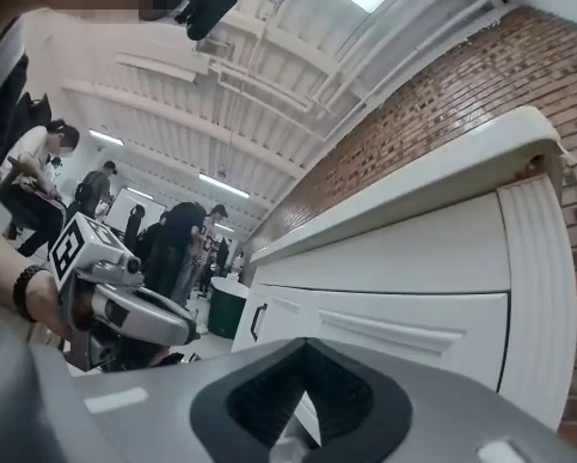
- I want to know how far the spot at pixel column 376, row 219 is from the camera. Measure in millimetres. Return JSON.
- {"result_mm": 234}
- Quick check: how far is the spot at pixel column 175, row 263 from the spot at pixel column 276, row 412? Measure in millimetres. Return JSON.
- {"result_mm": 2578}
- Report the depth value at the spot at pixel column 175, row 263. Measure in millimetres. Return JSON.
- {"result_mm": 2158}
- Distance of the spot at pixel column 169, row 267 from the lens? Measure in millimetres. Return JSON.
- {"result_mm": 2084}
- How far off is the spot at pixel column 396, row 348 from the spot at pixel column 169, row 256? Measure in millimetres. Return JSON.
- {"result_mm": 2567}
